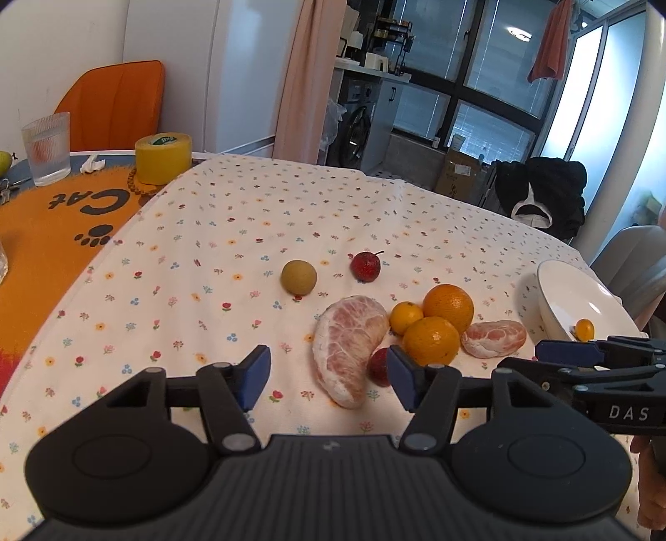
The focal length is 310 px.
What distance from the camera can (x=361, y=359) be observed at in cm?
19.2

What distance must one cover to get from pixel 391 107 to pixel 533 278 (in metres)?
2.31

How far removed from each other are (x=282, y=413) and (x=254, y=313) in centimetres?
7.8

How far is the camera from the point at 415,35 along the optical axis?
6.725ft

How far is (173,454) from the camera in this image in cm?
5.0

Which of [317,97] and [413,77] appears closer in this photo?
[317,97]

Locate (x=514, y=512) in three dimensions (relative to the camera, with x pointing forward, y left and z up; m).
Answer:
(0.034, -0.032, -0.040)

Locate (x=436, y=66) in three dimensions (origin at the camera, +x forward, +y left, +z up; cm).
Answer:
(212.9, -93.0, 185.0)

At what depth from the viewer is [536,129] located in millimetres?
1973

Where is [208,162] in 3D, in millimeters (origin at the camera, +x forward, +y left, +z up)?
(381, 166, 160)

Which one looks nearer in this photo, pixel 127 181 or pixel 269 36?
pixel 127 181

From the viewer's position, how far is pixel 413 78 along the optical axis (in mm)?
2263

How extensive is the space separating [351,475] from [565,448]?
0.05 metres

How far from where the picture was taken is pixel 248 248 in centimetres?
27.1

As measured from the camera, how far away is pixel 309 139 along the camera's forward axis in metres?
1.17

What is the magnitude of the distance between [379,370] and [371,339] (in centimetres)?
2.5

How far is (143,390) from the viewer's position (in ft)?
0.26

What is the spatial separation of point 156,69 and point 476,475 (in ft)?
3.48

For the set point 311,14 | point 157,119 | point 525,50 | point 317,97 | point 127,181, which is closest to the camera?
point 127,181

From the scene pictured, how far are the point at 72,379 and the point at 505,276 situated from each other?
41.9 centimetres

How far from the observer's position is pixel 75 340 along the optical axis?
154mm

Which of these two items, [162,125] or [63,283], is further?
[162,125]

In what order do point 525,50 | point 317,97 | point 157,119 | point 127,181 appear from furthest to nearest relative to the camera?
point 525,50 → point 317,97 → point 157,119 → point 127,181
